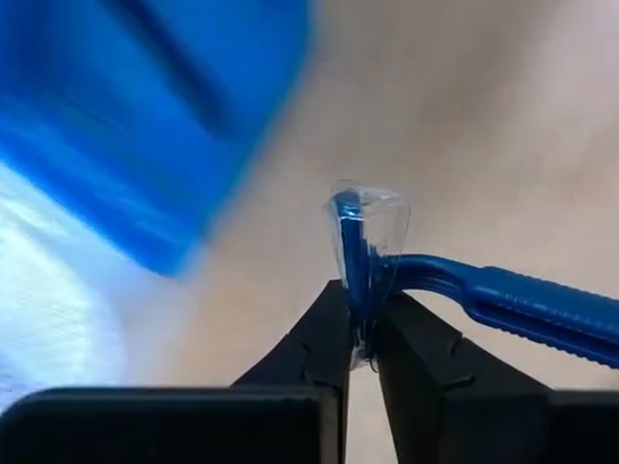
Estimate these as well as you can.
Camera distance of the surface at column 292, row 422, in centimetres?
Its depth is about 3 cm.
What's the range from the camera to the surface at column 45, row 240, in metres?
I'd estimate 0.24 m.
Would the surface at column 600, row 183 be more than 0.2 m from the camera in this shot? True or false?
false
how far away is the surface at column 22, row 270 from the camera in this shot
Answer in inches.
Estimated at 10 in.
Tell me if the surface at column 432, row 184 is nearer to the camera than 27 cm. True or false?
true
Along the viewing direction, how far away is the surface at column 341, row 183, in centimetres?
I'd estimate 19 cm.
